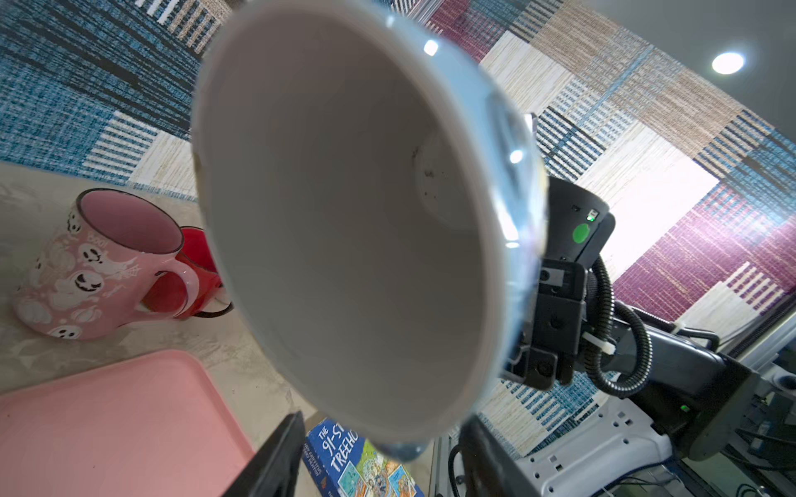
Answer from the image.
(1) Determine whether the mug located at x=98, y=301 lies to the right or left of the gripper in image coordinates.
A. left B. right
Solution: A
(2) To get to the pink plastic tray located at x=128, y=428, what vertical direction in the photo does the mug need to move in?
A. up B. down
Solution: B
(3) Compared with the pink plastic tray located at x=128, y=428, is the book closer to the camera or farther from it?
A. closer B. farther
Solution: B
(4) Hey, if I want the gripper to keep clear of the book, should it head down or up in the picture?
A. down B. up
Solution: B
